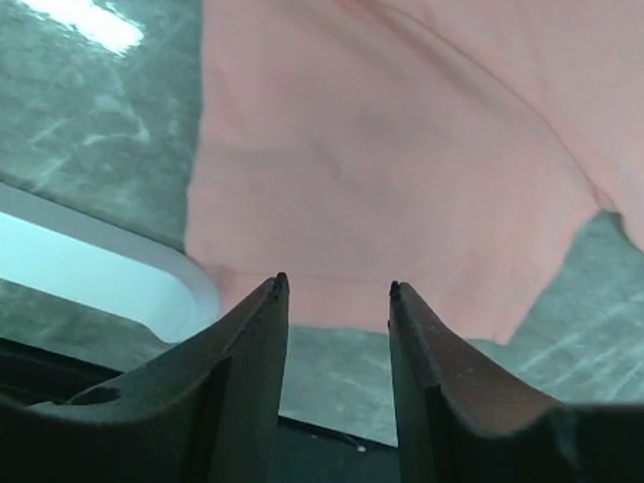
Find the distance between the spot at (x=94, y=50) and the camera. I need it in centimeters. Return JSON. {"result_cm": 20.9}
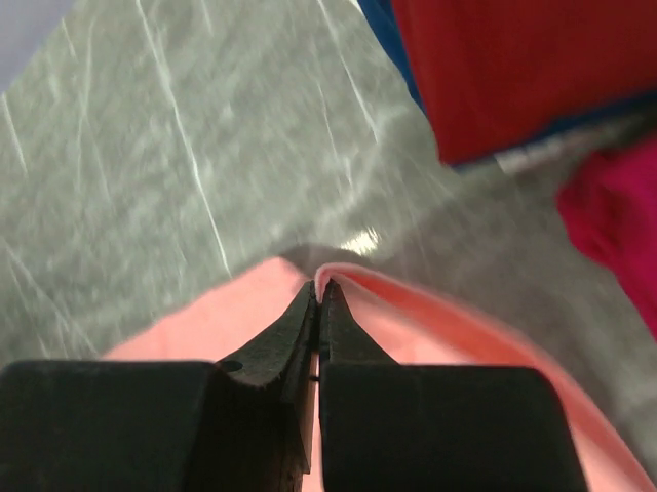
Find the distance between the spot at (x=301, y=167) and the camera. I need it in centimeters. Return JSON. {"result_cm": 23.8}
